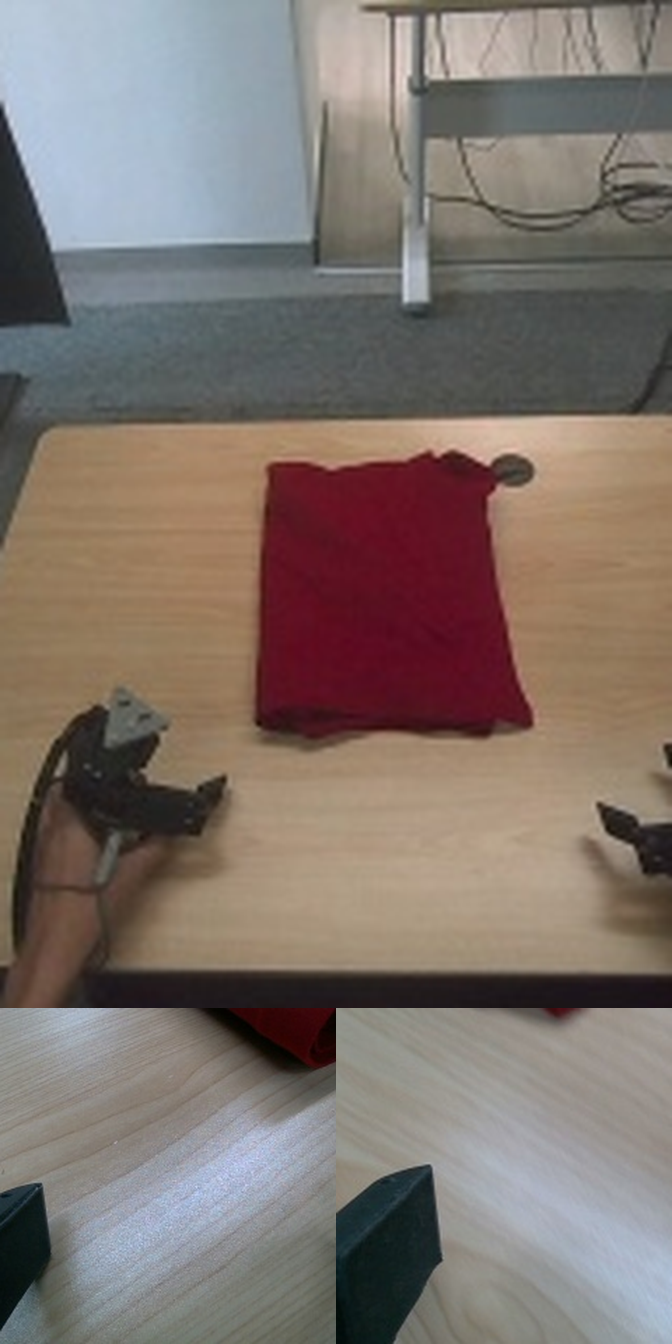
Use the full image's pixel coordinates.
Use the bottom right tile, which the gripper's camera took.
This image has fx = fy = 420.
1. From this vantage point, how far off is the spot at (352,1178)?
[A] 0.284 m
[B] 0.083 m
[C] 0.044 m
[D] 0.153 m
D
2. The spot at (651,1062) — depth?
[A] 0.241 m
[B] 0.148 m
B
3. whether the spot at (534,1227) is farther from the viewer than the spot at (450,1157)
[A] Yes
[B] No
B
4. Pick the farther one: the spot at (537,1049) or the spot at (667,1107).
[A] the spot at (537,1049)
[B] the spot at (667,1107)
A
